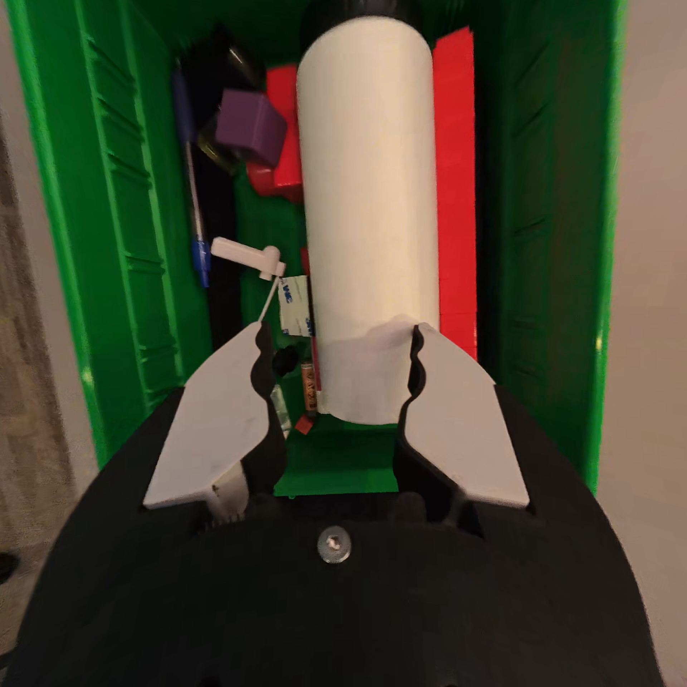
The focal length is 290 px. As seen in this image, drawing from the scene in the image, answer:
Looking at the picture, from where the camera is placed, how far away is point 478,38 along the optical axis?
0.538ft

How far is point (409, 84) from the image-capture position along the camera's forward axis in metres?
0.131

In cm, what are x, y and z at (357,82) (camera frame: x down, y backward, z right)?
(-11.5, -12.7, 0.6)

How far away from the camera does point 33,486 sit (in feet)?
3.597

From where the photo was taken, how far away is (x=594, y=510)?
5.9 cm

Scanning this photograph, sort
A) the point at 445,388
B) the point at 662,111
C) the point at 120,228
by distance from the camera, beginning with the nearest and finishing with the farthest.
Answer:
the point at 445,388
the point at 120,228
the point at 662,111

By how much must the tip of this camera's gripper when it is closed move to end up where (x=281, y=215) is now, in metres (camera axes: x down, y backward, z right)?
(-0.082, -0.060, -0.043)

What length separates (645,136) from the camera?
187 mm

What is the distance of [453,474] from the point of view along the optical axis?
0.213ft

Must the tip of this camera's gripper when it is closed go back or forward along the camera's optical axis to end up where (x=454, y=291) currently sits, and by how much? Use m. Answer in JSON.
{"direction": "forward", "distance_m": 0.019}

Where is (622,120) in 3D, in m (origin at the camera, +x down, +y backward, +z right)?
(-0.144, -0.186, 0.180)

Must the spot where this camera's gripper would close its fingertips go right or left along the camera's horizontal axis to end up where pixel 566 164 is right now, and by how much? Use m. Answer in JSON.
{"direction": "right", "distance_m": 0.091}

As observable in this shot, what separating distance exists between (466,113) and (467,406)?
6.02 inches

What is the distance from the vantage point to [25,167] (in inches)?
8.50

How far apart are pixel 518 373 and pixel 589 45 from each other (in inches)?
5.26

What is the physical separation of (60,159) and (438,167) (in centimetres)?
17.1

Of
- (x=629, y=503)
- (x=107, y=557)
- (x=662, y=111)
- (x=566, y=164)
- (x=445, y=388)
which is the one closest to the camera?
(x=107, y=557)

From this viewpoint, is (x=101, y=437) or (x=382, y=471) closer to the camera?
(x=101, y=437)

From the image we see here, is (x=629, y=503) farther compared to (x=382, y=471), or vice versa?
(x=629, y=503)

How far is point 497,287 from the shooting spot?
169 mm

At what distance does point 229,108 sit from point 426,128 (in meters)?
0.100

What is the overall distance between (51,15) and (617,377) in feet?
1.198

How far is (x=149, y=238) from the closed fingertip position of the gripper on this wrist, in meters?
0.116

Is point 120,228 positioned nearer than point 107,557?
No

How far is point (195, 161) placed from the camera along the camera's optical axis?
179mm

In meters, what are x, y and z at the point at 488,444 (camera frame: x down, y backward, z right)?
(0.025, -0.072, 0.036)

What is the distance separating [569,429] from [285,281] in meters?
0.179
